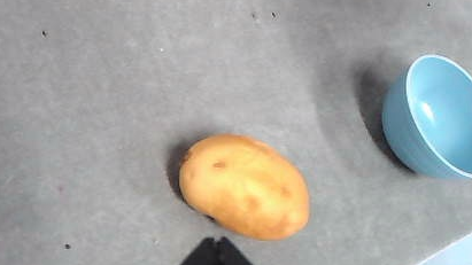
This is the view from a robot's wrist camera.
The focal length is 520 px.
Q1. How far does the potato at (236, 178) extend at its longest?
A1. 97 mm.

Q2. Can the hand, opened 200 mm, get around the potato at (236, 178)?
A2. Yep.

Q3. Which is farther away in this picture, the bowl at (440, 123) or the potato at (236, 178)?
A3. The bowl.

